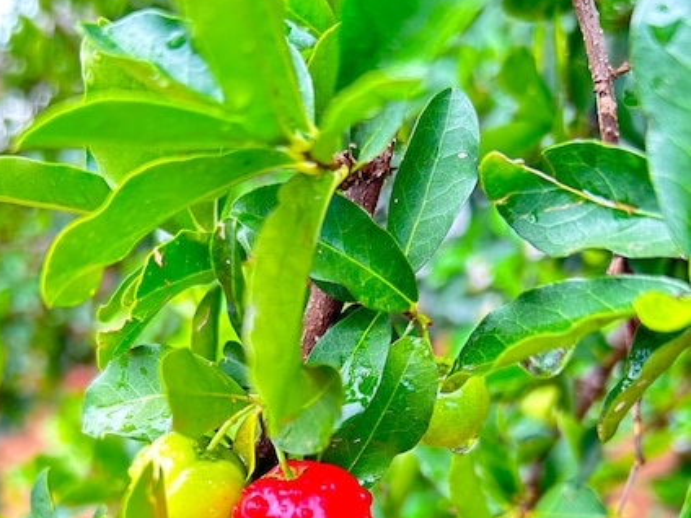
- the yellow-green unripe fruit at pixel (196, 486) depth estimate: 212 mm
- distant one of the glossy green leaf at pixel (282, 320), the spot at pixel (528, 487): the spot at pixel (528, 487)
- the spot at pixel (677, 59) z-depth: 187 mm
